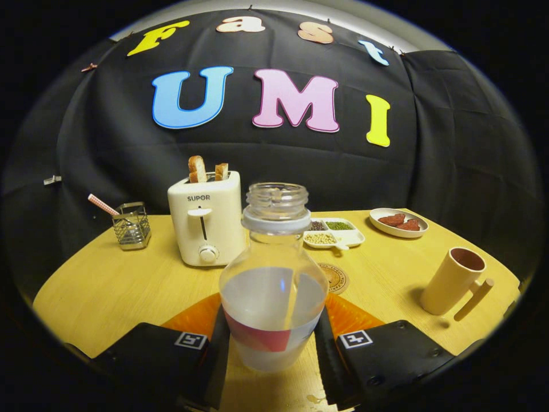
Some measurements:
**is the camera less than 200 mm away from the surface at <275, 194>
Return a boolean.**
true

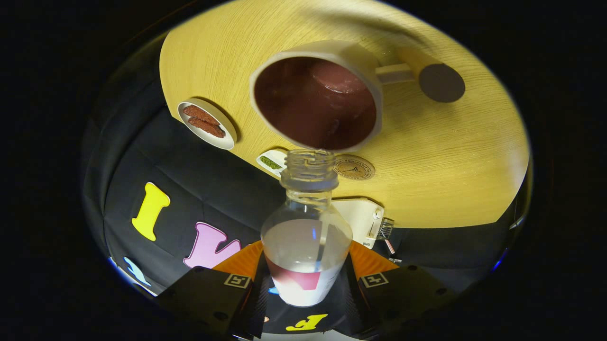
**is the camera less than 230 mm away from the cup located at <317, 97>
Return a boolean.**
true

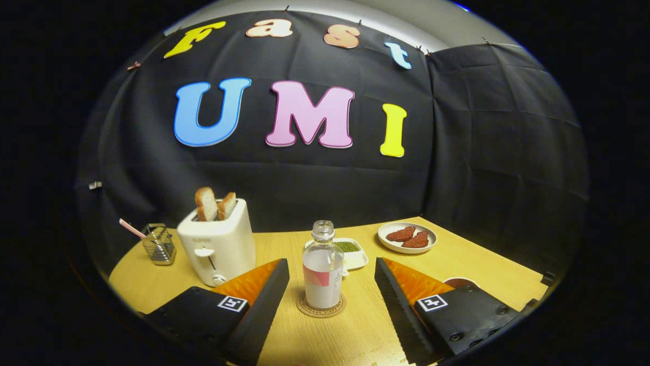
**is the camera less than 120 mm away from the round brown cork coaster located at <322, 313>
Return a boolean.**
false

